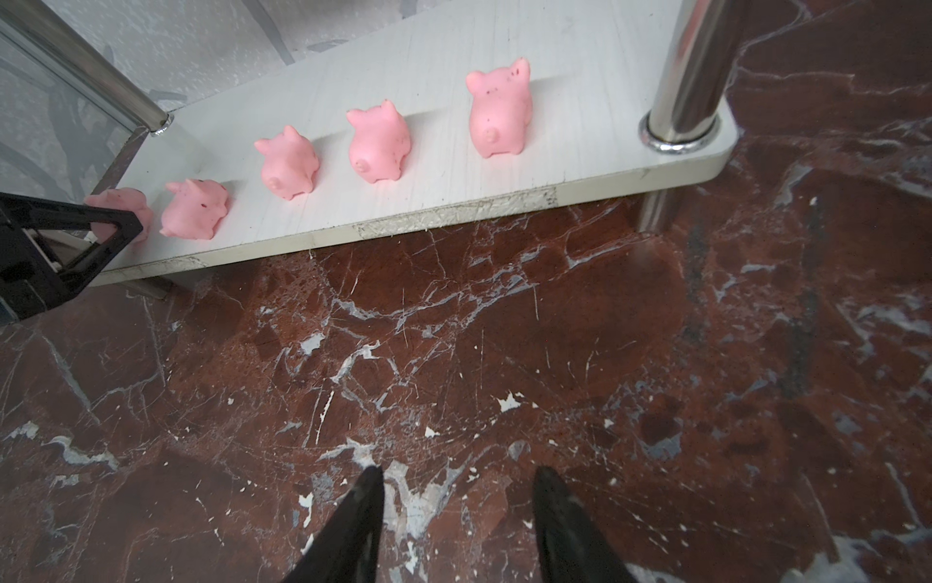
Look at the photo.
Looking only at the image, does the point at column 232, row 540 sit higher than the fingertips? no
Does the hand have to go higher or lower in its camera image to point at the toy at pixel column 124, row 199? up
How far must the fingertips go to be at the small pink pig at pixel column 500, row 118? 14.6 centimeters
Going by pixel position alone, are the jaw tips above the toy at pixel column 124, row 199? no
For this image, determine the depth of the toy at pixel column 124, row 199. 26.1 centimeters
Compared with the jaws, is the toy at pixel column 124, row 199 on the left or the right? left
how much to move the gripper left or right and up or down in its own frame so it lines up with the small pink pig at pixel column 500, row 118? 2.5 centimeters to the right, then 8.7 centimeters up
